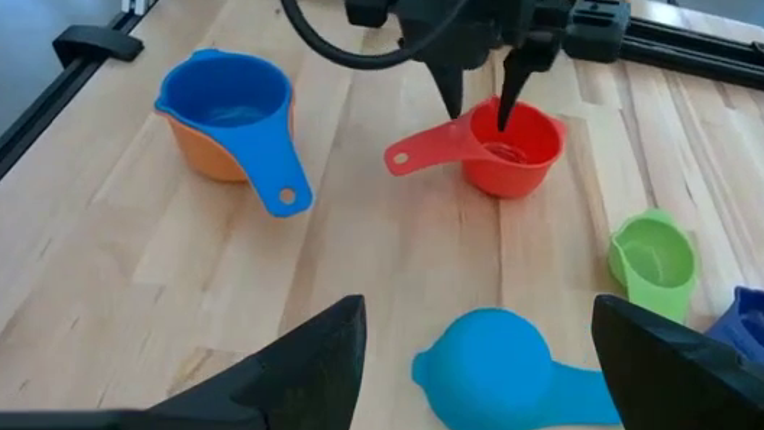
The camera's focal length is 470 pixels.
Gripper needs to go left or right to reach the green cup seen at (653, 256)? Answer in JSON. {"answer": "right"}
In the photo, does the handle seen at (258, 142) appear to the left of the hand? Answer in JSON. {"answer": true}
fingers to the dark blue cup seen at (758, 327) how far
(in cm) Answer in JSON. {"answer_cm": 32.5}
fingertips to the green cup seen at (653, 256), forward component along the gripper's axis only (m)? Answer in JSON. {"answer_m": 0.228}
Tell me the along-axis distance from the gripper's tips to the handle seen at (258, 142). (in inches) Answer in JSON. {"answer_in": 7.6}
